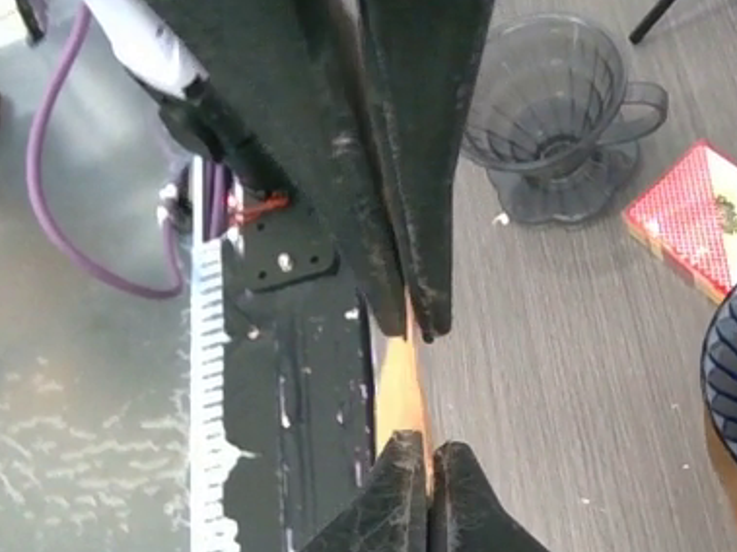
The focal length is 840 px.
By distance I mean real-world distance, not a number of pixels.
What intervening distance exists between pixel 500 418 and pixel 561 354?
5.2 cm

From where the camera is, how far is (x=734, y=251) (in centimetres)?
44.5

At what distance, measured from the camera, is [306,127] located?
123 mm

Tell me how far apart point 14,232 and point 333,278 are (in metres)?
0.314

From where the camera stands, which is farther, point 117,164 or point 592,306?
point 117,164

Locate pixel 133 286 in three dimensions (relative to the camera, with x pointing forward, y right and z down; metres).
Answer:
(0.636, -0.170, 0.009)

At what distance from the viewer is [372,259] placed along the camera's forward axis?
0.477 feet

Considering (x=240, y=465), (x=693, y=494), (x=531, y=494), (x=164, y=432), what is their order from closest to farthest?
(x=693, y=494) → (x=531, y=494) → (x=240, y=465) → (x=164, y=432)

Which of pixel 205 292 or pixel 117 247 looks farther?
pixel 117 247

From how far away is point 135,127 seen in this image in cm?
72.9

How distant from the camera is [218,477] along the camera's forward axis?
0.542 metres

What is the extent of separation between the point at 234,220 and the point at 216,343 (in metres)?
0.096

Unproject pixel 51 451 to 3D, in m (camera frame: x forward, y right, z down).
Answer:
(0.609, -0.223, 0.126)

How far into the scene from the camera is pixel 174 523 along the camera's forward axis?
21.27 inches

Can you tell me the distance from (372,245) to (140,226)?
1.838 feet

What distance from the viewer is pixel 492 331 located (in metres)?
0.509

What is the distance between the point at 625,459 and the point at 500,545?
37.8 cm

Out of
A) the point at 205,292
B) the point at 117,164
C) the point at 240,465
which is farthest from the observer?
the point at 117,164

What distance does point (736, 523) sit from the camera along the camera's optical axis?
0.403m

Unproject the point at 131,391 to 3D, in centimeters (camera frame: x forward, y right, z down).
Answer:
(60.3, -16.5, 8.2)

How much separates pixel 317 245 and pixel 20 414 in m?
0.260

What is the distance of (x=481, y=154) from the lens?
0.478 m

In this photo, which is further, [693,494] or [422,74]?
[693,494]
